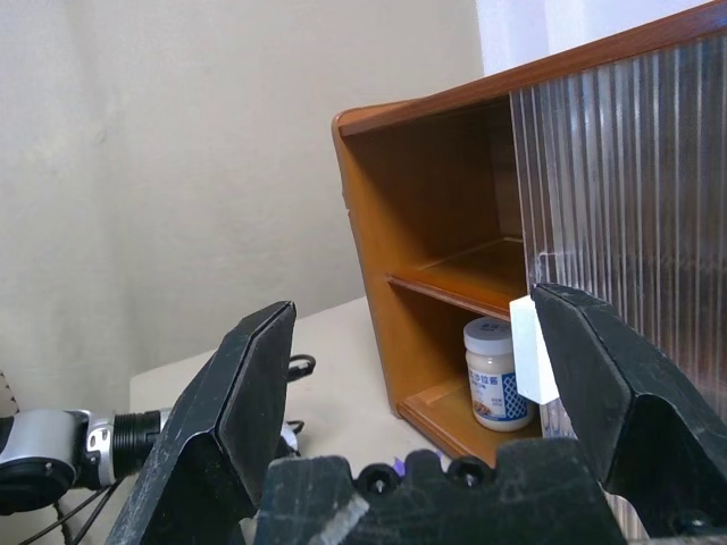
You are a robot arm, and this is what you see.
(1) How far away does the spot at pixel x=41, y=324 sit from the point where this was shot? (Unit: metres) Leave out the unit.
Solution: 0.742
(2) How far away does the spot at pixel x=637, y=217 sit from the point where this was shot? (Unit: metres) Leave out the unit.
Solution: 0.203
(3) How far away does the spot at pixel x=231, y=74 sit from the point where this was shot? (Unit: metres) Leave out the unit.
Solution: 0.782
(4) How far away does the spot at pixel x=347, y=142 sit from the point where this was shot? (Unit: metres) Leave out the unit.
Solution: 0.408
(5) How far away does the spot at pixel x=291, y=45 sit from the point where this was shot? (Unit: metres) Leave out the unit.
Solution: 0.808
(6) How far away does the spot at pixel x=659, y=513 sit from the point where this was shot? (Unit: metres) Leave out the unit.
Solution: 0.067
